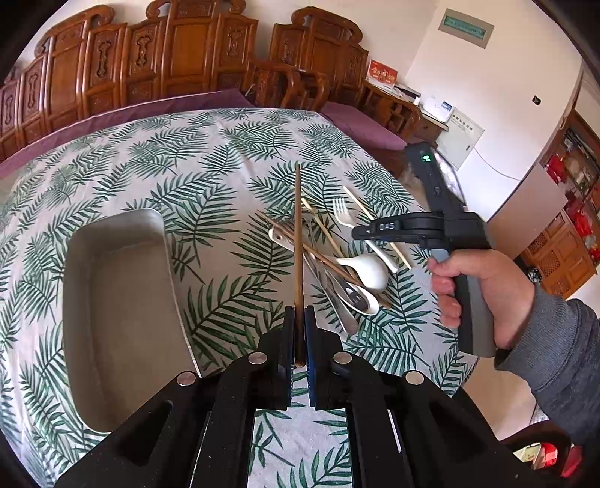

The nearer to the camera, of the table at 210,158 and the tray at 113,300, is the tray.
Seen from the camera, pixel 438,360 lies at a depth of 25.0 centimetres.
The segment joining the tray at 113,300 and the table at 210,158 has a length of 29.6 centimetres.
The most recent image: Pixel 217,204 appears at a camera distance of 30.9 centimetres.
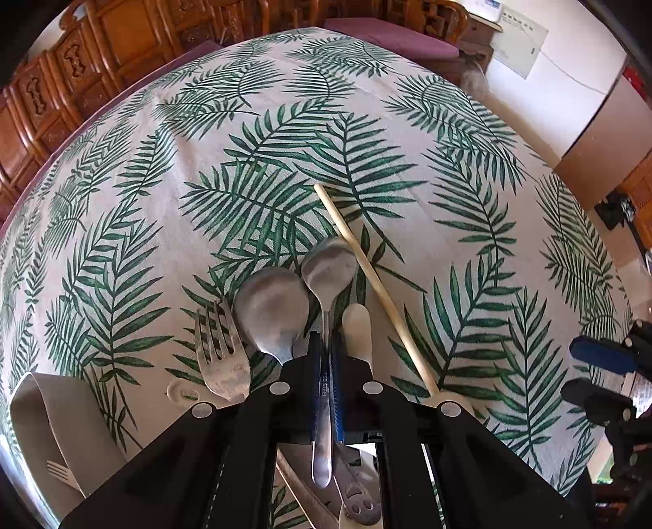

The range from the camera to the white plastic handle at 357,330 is 12.3 centimetres.
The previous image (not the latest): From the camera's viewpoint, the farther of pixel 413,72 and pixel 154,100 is pixel 413,72.
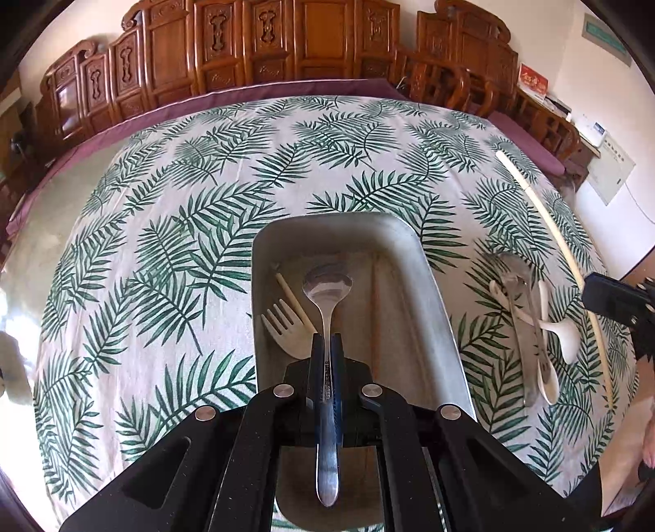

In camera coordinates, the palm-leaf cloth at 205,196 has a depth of 27.1 centimetres.
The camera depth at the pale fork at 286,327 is 17.6 centimetres.
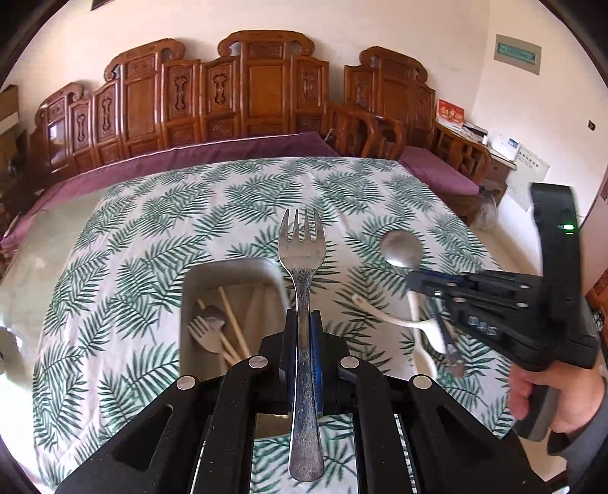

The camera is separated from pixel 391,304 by 32.4 centimetres.
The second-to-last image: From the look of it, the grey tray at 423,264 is 17.3 centimetres from the camera.
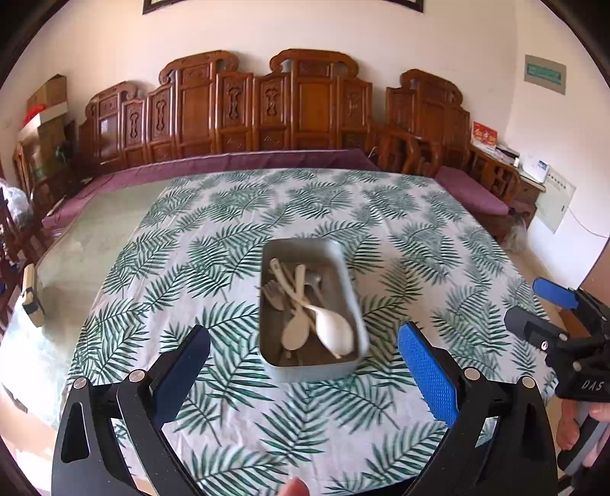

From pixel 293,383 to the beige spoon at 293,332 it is 6.5 centimetres.
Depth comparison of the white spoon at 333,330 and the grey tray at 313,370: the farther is the white spoon.
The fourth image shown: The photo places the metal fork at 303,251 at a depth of 13.7 centimetres.
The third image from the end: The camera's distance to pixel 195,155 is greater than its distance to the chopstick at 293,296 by 11.7 centimetres.
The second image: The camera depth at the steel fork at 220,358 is 11.1 centimetres.
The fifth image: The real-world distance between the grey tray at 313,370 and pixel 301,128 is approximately 131.4 centimetres.
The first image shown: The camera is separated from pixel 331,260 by 28.8 centimetres.
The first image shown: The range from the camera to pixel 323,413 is 18.6 centimetres.
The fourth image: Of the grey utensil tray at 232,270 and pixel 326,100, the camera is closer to the grey utensil tray at 232,270.
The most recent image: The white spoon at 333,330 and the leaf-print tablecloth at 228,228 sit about 32.4 centimetres from each other.
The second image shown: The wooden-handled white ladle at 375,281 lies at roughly 14.1 centimetres from the camera.
